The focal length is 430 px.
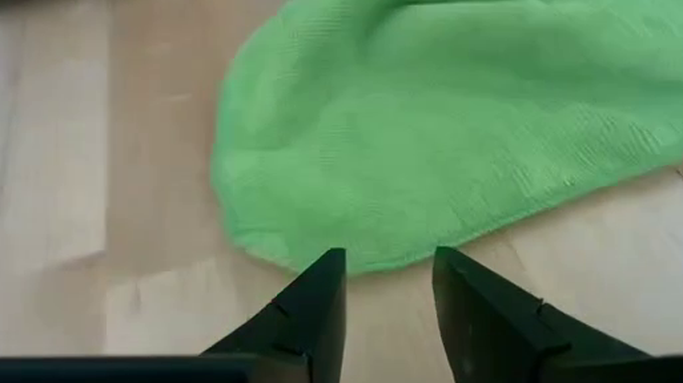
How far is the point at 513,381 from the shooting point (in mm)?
63

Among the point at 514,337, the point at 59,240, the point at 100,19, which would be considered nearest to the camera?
the point at 514,337

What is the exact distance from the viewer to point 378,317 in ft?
0.457

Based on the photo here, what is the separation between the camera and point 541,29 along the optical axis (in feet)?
0.505

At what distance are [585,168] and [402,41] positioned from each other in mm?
83

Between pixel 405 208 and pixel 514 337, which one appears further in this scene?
pixel 405 208

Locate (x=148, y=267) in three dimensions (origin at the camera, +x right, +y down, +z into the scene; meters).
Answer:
(-0.070, 0.028, 0.156)

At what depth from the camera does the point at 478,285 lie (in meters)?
0.078

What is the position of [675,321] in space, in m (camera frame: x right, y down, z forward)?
(0.103, 0.040, 0.130)

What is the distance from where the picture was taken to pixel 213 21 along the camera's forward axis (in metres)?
0.221

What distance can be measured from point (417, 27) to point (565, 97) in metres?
0.062

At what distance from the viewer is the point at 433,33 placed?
168 mm

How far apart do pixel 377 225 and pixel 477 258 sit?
0.036 meters

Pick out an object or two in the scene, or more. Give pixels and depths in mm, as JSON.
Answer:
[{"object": "green towel", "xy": [449, 99], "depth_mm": 170}]

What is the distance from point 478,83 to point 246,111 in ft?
0.300

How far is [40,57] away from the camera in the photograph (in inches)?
8.67

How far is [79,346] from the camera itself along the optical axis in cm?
14.4
